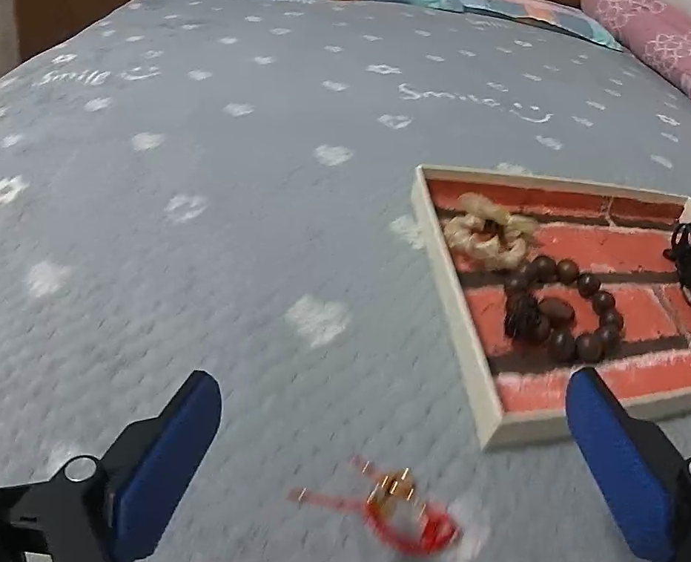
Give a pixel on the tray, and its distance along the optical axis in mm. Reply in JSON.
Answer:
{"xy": [457, 313], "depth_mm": 267}

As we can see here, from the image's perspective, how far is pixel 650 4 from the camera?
1.15m

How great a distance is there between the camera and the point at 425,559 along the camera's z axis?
0.607 ft

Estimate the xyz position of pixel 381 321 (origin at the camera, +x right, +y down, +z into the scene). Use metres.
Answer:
(0.023, 0.026, 0.294)

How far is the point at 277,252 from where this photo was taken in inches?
13.14

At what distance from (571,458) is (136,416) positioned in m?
0.24

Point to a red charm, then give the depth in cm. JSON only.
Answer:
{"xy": [406, 512], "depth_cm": 20.3}

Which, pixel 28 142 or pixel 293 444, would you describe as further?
pixel 28 142

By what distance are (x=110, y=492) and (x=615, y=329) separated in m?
0.30

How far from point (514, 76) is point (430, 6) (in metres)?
0.65

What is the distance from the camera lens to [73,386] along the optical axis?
0.748 ft

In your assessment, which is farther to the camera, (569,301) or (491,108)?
(491,108)

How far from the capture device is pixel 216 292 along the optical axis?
0.30m

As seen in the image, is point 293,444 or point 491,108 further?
point 491,108

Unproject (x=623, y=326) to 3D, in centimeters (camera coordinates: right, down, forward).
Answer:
(20.9, 3.7, 30.0)

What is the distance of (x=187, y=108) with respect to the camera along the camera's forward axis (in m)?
0.51

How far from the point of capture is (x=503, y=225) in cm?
34.8

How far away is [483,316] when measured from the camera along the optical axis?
0.30m

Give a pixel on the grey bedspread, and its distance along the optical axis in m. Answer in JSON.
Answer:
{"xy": [109, 239], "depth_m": 0.322}

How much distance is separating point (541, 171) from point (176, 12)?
0.97 m
